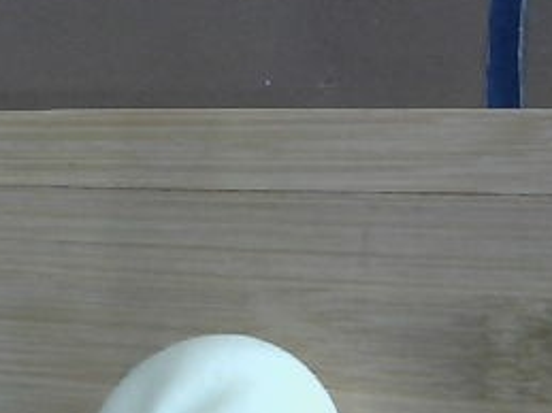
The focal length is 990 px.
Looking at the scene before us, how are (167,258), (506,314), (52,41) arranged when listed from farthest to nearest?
(52,41)
(167,258)
(506,314)

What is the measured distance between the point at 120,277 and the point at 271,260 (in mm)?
39

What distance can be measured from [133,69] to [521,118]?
106 mm

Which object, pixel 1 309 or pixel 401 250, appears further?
pixel 1 309

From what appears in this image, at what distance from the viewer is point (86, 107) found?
0.880ft

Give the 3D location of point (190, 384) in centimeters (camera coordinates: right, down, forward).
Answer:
(-1.8, 3.7, 21.1)

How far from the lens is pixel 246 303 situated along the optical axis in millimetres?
236

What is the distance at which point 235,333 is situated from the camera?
0.237 metres

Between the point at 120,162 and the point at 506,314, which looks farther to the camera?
the point at 120,162

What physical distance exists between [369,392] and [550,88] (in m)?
0.082

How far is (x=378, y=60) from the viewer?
0.242 metres

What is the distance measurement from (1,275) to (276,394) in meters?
0.086

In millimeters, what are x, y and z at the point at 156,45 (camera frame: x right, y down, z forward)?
(-32, -43, 261)

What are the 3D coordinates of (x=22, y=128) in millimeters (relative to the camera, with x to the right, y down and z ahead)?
(-65, -20, 256)

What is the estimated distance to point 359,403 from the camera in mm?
227

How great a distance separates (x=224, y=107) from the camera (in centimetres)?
25.5

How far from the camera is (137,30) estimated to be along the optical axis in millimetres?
263

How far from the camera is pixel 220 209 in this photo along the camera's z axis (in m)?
0.238

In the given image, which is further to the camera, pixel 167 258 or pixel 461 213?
pixel 167 258

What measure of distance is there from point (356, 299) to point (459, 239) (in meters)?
0.027

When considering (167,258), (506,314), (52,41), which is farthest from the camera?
(52,41)

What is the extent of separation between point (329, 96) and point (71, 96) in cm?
7.3

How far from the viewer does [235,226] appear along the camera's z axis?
0.237 meters
